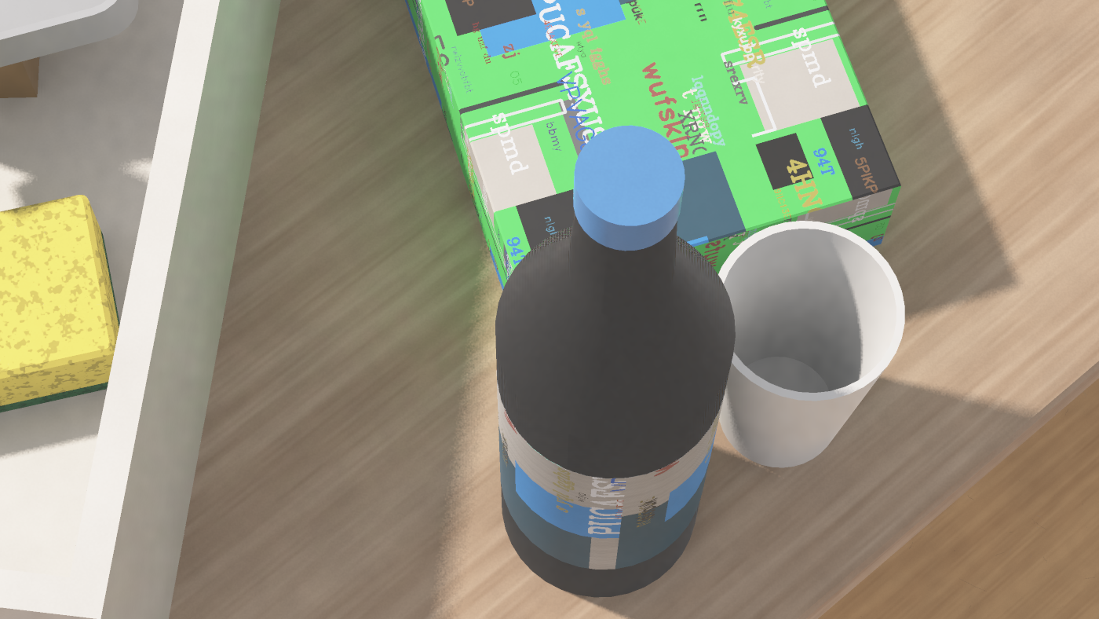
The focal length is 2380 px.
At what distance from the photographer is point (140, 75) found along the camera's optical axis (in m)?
0.987

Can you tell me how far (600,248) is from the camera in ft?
2.162

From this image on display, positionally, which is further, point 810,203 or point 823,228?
point 810,203

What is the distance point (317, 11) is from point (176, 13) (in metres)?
0.059

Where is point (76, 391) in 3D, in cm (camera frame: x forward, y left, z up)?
(93.0, 18.5, -3.2)

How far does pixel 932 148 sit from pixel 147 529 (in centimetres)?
36.0

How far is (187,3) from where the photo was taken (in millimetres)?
867

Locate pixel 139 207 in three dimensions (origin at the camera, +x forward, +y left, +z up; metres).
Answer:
(0.964, 0.167, 0.041)

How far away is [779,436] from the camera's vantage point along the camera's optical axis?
880 millimetres

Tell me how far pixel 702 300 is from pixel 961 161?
289mm

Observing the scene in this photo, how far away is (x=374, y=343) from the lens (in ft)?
3.106

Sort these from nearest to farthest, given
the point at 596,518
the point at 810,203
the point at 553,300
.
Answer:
the point at 553,300 → the point at 596,518 → the point at 810,203

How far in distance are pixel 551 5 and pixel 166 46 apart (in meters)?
0.170

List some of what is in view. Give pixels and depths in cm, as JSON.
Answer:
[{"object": "cup", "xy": [805, 337], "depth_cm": 92.3}]

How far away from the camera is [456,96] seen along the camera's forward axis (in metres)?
0.923

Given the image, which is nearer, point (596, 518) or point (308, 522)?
point (596, 518)

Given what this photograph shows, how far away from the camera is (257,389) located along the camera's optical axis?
0.939 metres

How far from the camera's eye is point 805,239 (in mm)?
857
